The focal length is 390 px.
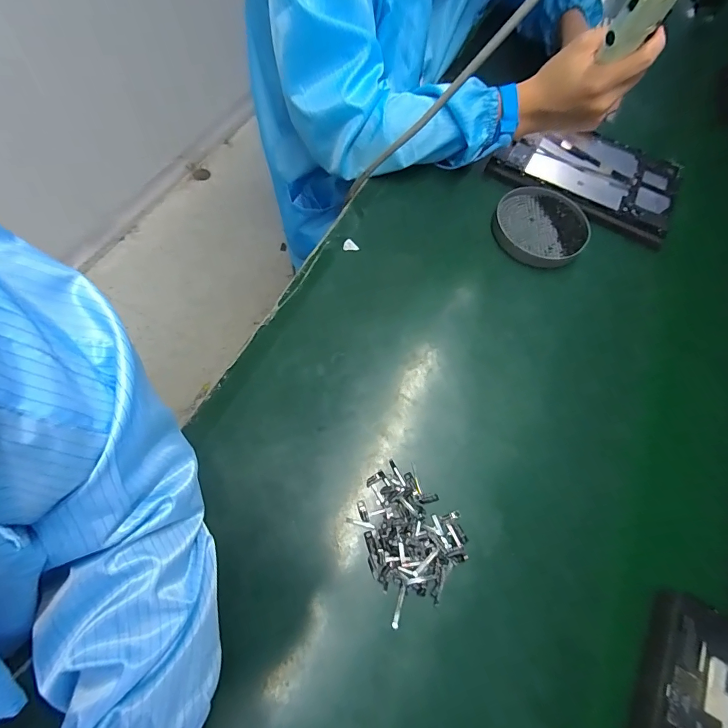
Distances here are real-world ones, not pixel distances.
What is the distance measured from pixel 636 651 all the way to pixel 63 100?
6.550ft

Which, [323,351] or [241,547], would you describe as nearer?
[241,547]

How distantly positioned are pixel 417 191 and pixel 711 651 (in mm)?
535

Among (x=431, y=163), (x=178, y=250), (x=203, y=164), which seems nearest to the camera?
(x=431, y=163)

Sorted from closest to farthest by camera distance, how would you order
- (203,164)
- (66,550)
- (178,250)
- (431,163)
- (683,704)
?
(66,550) → (683,704) → (431,163) → (178,250) → (203,164)

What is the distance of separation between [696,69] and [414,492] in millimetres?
1071

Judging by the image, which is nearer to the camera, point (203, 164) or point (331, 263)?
point (331, 263)

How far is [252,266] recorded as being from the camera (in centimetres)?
138.5

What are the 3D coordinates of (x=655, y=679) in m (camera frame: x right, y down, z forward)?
(0.221, 0.239, 0.298)

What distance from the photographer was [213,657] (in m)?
0.27

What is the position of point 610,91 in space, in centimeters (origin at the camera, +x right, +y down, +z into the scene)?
(26.6, -29.4, 42.5)

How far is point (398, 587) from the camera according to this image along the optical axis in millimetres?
313

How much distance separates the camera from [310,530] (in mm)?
341

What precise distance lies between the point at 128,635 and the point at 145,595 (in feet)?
0.08

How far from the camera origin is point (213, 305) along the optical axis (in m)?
1.30

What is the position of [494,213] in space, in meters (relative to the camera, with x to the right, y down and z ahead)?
(0.167, -0.192, 0.504)

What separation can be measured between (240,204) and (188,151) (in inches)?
13.19

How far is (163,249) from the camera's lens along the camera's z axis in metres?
1.39

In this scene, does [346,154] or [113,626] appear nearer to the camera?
[113,626]

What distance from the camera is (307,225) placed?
0.68 meters

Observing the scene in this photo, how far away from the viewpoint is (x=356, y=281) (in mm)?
447

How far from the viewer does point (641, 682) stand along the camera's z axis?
0.990 feet

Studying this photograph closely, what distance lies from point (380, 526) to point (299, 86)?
488mm
